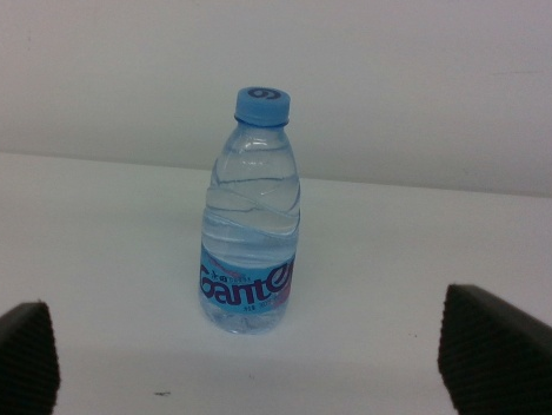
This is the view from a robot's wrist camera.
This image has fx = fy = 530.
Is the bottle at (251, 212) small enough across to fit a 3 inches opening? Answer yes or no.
yes
